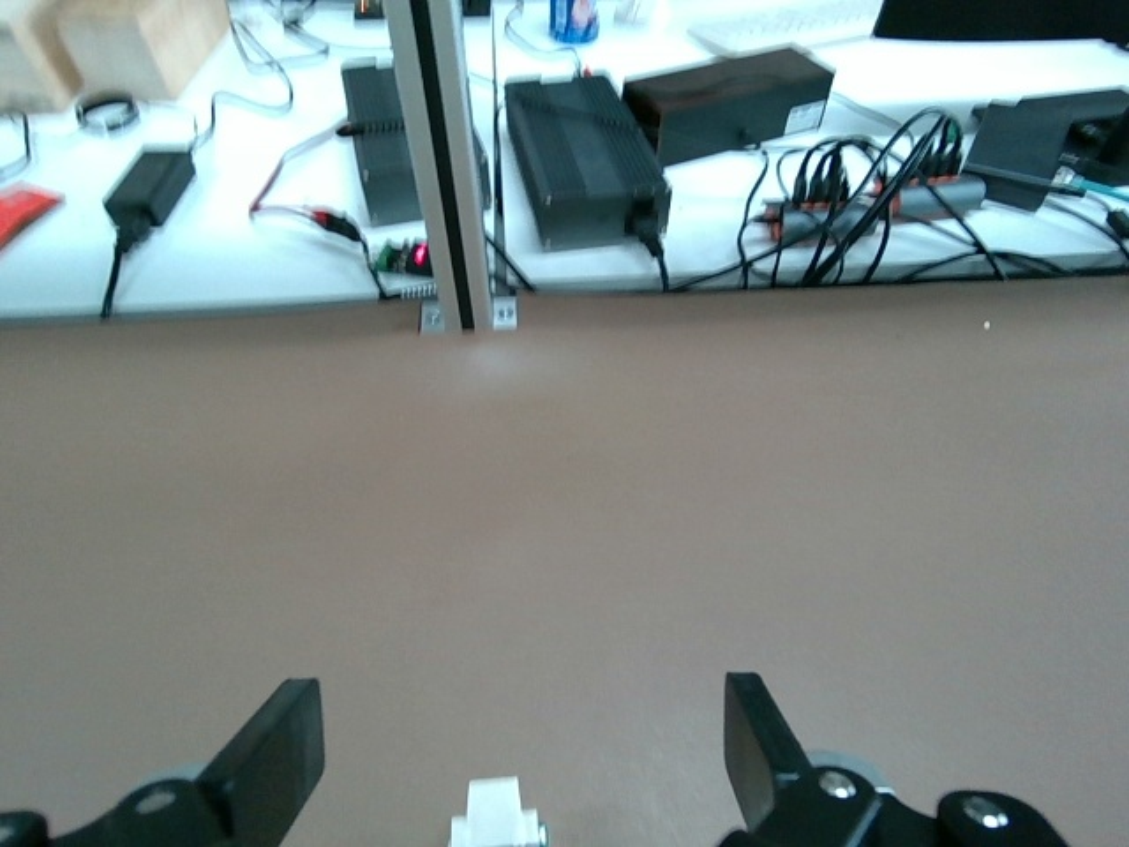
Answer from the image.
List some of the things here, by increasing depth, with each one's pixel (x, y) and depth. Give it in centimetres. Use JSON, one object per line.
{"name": "metal post", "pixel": [426, 36], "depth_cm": 37.3}
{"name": "black power supply box", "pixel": [591, 177], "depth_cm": 60.4}
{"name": "black cable bundle", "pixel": [925, 149], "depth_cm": 62.1}
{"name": "black rectangular box", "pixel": [381, 149], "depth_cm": 63.1}
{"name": "black power adapter", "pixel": [147, 194], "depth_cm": 63.2}
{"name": "black power supply box", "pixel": [711, 108], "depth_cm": 68.6}
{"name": "black rectangular box", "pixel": [1018, 149], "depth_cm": 69.8}
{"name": "wooden block", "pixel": [142, 48], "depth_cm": 75.0}

